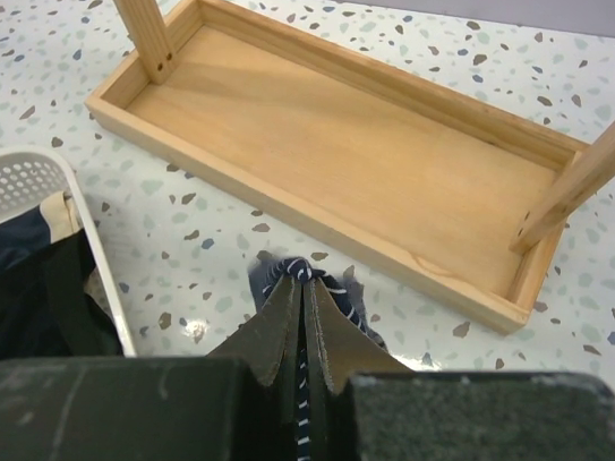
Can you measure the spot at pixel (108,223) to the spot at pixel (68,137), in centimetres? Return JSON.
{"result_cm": 15.2}
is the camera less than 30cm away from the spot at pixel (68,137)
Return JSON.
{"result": false}
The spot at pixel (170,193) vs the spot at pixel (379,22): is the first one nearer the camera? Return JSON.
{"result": true}
